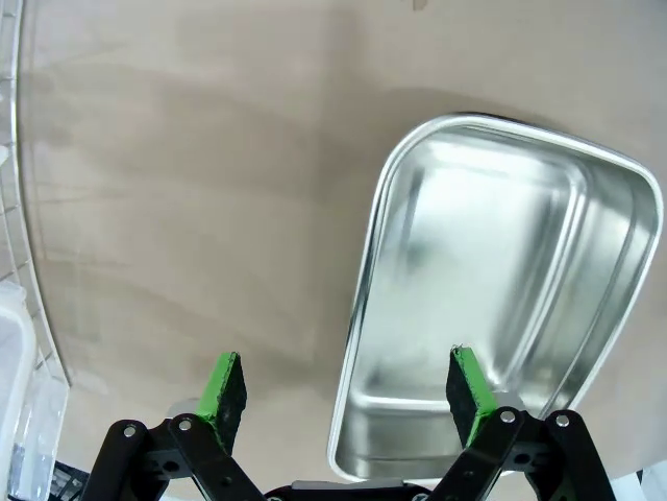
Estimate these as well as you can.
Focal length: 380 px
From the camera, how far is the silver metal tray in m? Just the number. 0.178
